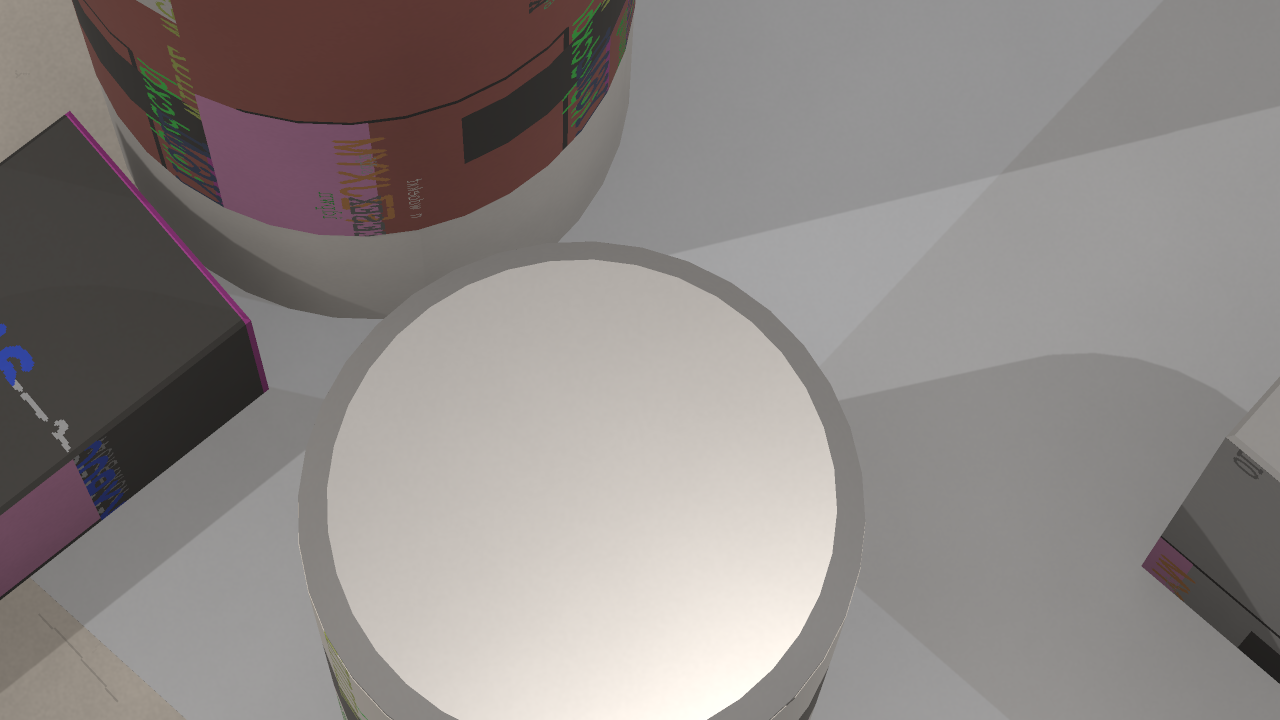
Q: Say the depth of the point at (404, 289). (Unit: millimeters) Format: JSON
A: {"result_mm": 549}
Q: What is the distance between the camera and the point at (1061, 463) in millimeters? Format: JSON
A: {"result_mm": 557}
Q: What depth does the camera see the point at (131, 410) at in millimeters? Format: JSON
A: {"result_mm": 518}
Q: how far behind the point at (258, 62), depth-wise, is the point at (612, 130) in millimeters? Format: JSON
A: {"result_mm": 95}
Q: the depth at the point at (506, 582) in millimeters? Format: JSON
A: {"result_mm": 435}
Q: Check: the point at (97, 90) nearer than 900 mm to camera? Format: JSON
A: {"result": true}
Q: Estimate the true distance between the point at (404, 289) and the point at (612, 130). (Unit: millimeters) Format: JSON
A: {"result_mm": 43}
